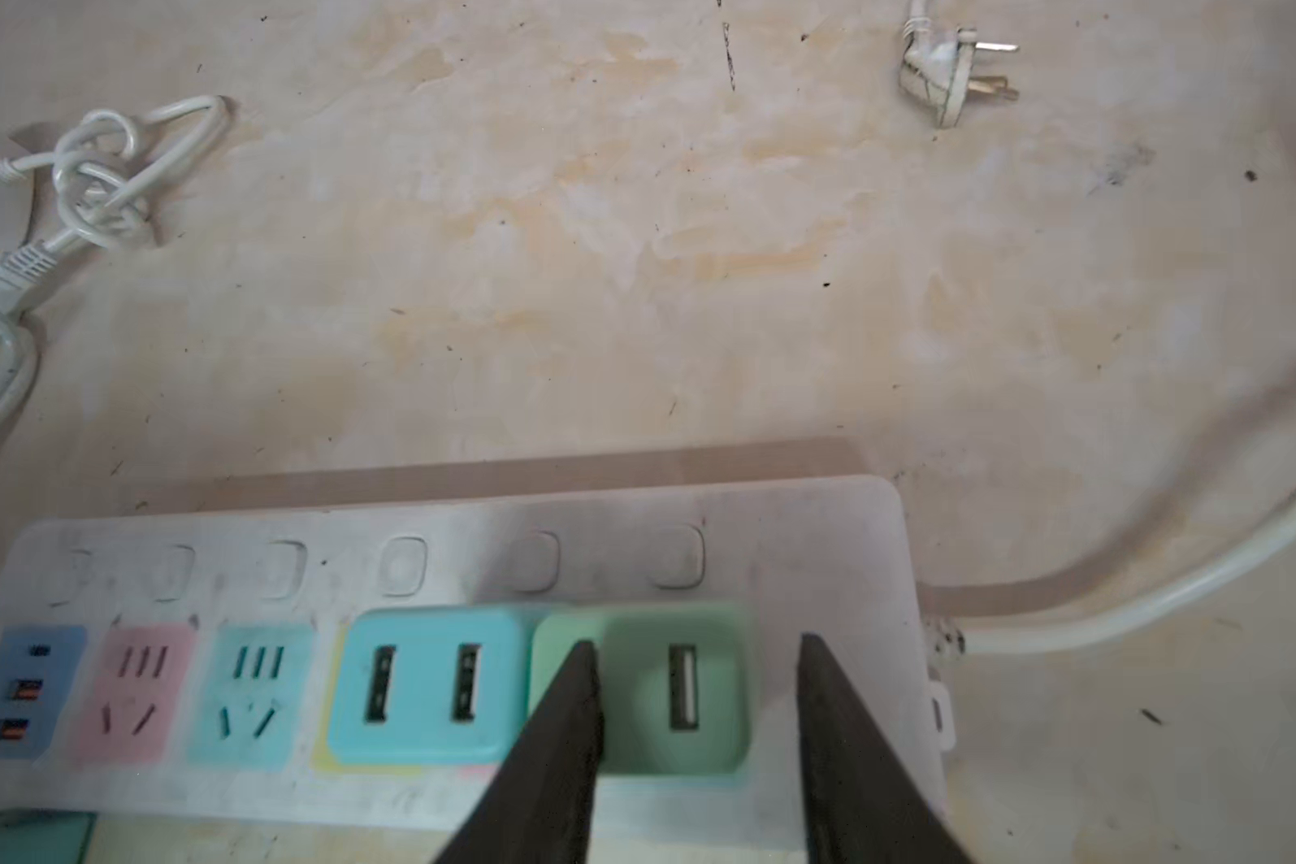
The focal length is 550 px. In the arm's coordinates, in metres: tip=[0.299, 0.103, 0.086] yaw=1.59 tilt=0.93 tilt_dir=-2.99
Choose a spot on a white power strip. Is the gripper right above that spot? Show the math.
White power strip: at (797, 550)
Where the gripper would land: (691, 679)
Error right in the image ≈ 0.021 m
Error up in the image ≈ 0.028 m
Image right, in the arm's axes = (cos(yaw), sin(yaw)) = (cos(1.59), sin(1.59)) = (-0.019, 1.000)
Image up, in the arm's axes = (-sin(yaw), cos(yaw)) = (-1.000, -0.019)
Move = error right × image right + error up × image up = 0.021 × (-0.019, 1.000) + 0.028 × (-1.000, -0.019) = (-0.028, 0.020) m
Goal = tip + move = (0.299, 0.103) + (-0.028, 0.020) = (0.271, 0.123) m
Distance to move = √((-0.028)² + 0.020²) = 0.034 m
Lined up (within 0.02 m)? 0.034 ≥ 0.02, so no
